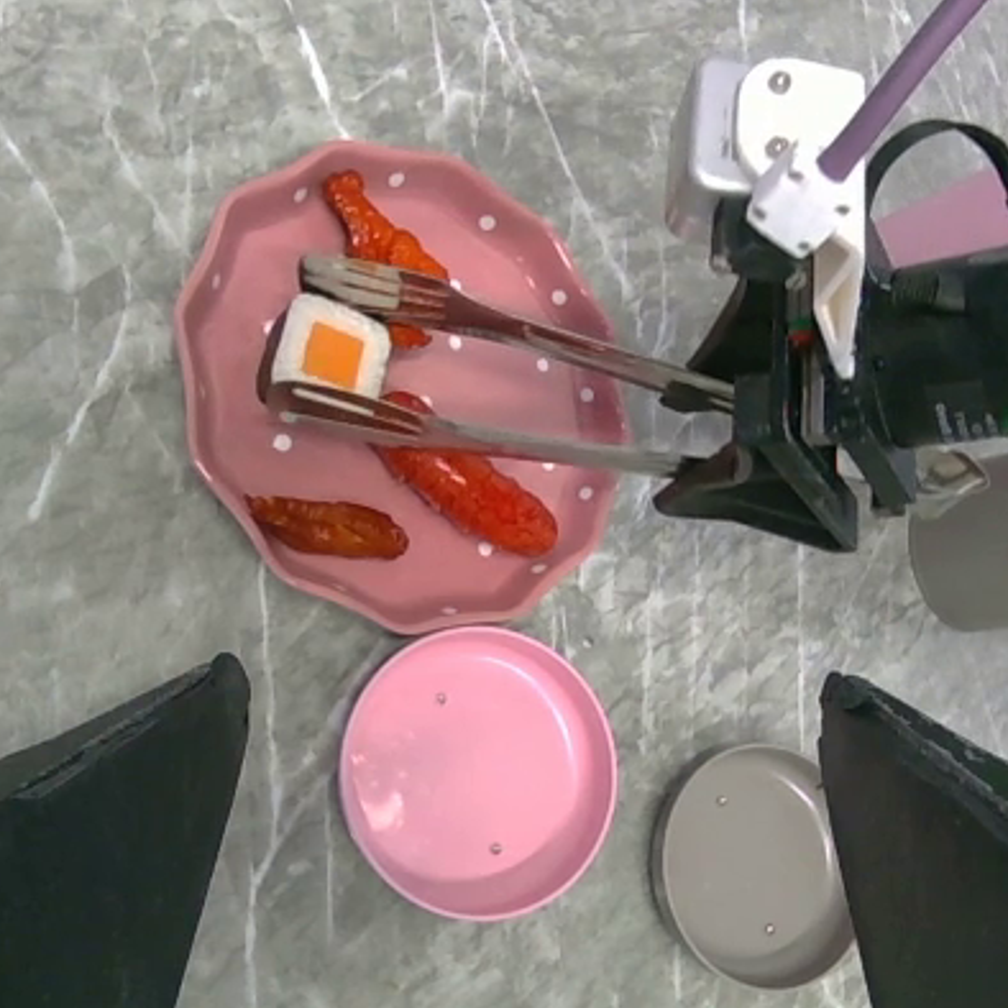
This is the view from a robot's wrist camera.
the pink plate at (479, 763) physical width: 110 mm
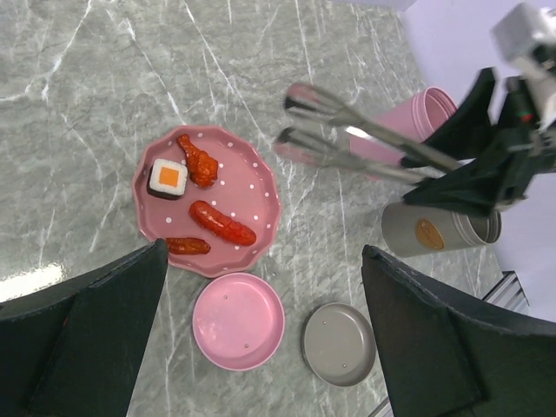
the sushi roll at (167, 182) physical width: 41 mm
